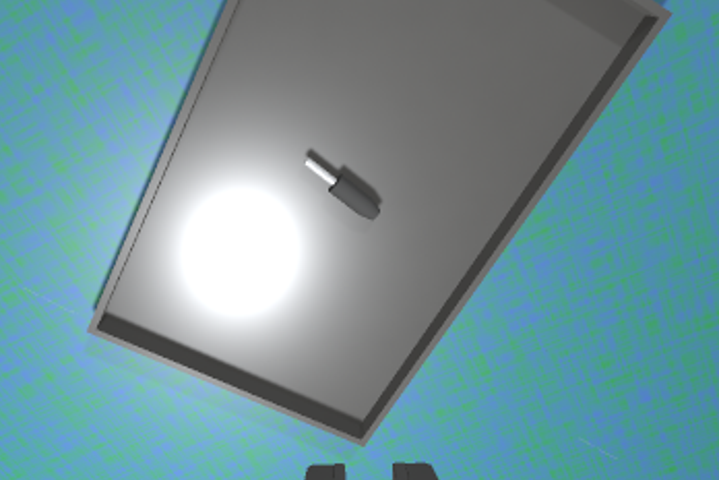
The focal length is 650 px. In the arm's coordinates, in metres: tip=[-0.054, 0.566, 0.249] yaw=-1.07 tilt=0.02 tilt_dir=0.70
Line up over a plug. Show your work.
Plug: pixel (346, 191)
Where the gripper would land: (333, 163)
Error right in the picture ≈ 0.005 m
Error up in the picture ≈ -0.011 m
Picture right, in the arm's axes = (cos(yaw), sin(yaw)) = (cos(-1.07), sin(-1.07)) = (0.480, -0.877)
Picture up, in the arm's axes = (-sin(yaw), cos(yaw)) = (0.877, 0.480)
Move = error right · picture right + error up · picture up = 0.005 · (0.480, -0.877) + (-0.011) · (0.877, 0.480) = (-0.007, -0.010) m
Target = tip + move = (-0.054, 0.566) + (-0.007, -0.010) = (-0.061, 0.556) m
Length of the move = √((-0.007)² + (-0.010)²) = 0.012 m
Lined up before moving (within 0.02 m)? 0.012 < 0.02, so yes
